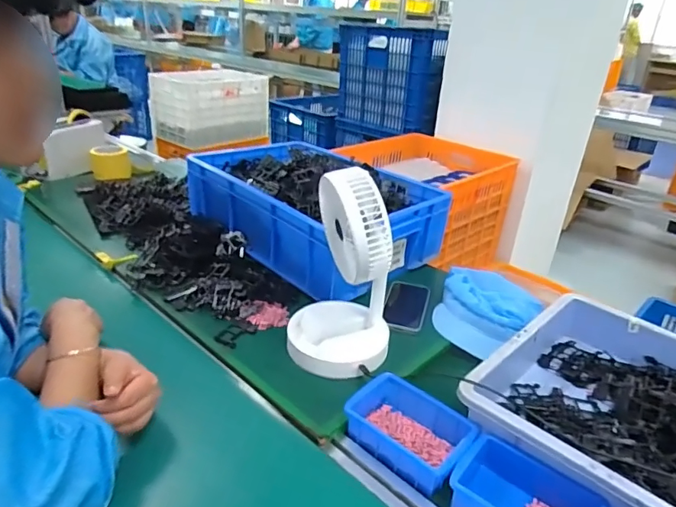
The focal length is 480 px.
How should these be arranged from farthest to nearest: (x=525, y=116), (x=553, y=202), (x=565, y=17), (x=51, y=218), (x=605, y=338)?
1. (x=553, y=202)
2. (x=525, y=116)
3. (x=565, y=17)
4. (x=51, y=218)
5. (x=605, y=338)

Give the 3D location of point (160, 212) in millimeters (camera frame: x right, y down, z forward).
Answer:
(-401, -93, 1088)

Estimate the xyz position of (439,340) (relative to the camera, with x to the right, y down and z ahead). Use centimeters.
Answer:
(17.0, 14.7, 80.5)

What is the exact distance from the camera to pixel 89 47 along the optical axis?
8.166ft

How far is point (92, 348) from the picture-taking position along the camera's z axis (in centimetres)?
63.7

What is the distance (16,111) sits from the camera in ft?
1.477

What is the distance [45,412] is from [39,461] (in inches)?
2.04

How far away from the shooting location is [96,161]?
133.2 cm

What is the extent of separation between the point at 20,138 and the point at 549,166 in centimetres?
187.0

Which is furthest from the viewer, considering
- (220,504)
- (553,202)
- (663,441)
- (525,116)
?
(553,202)

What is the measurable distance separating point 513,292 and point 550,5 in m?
1.198

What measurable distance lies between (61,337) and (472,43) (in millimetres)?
1555

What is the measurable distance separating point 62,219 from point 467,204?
1103 millimetres

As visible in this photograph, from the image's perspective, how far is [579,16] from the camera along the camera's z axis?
5.289 feet

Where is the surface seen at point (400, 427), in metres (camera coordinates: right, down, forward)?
(0.083, 0.232, 0.640)

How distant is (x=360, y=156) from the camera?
1.829 meters

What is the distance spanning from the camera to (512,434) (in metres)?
0.572

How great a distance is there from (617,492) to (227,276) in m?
0.665

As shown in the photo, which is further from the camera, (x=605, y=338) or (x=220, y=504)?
(x=605, y=338)

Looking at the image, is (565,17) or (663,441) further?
(565,17)

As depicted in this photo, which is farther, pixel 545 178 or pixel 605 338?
pixel 545 178

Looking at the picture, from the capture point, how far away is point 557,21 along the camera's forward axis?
1.624 metres

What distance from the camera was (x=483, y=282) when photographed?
0.923 metres
